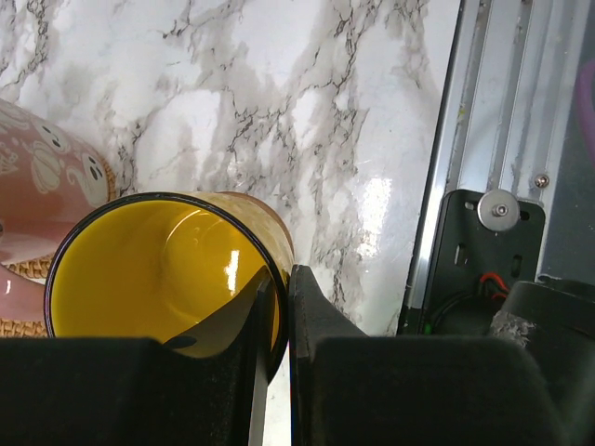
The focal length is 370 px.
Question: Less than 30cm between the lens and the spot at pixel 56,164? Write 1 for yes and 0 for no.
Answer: 1

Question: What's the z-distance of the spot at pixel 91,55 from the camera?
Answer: 25.0cm

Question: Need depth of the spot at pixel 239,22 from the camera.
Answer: 25.5cm

